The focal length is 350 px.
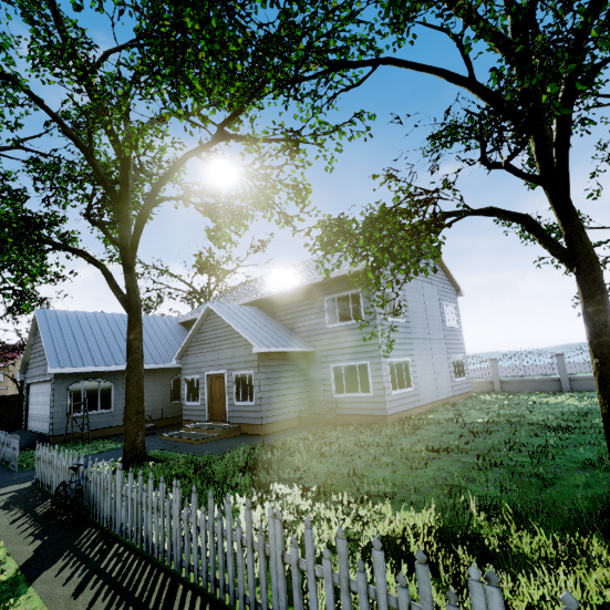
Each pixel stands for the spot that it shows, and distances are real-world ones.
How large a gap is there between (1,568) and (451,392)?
18125 mm

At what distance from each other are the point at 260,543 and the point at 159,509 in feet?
7.37

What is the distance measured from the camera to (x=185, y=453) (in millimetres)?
11604

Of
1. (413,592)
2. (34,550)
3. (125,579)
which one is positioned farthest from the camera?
(34,550)

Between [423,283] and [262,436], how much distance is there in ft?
36.1

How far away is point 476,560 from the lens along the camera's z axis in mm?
4180

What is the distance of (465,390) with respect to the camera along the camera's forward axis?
2014 centimetres

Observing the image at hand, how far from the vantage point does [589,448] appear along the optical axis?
840cm

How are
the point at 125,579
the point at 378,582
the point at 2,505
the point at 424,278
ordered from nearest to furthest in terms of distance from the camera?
the point at 378,582
the point at 125,579
the point at 2,505
the point at 424,278

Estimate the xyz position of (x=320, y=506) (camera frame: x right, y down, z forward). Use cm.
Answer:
(27, 360, 627)

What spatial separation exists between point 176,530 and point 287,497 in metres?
2.46

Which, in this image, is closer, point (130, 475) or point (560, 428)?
point (130, 475)

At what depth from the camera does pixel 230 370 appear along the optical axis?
15.4m

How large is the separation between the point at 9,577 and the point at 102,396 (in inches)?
535

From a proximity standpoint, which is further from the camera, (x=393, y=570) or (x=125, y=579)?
(x=125, y=579)

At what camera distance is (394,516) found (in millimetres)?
5614

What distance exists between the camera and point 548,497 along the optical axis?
538cm

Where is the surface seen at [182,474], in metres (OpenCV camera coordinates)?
(-3.15, 4.35, 8.98)

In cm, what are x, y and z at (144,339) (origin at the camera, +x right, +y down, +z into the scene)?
(-922, 201, 2020)

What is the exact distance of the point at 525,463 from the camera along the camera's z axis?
7.30 m

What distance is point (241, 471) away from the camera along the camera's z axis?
8479mm

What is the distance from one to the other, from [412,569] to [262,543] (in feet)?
6.11

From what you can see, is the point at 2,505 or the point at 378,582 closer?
the point at 378,582
